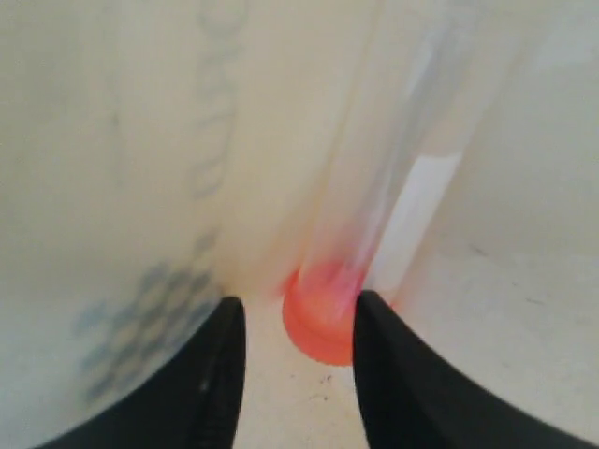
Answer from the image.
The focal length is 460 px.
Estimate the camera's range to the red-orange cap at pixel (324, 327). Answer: ~14.8 centimetres
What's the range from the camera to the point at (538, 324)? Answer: ~12.9 centimetres
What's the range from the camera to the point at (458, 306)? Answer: ~13.8 centimetres
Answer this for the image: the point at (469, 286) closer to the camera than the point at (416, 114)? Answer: nope
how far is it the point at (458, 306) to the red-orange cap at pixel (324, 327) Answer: ~4.2 centimetres
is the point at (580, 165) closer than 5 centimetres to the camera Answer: nope
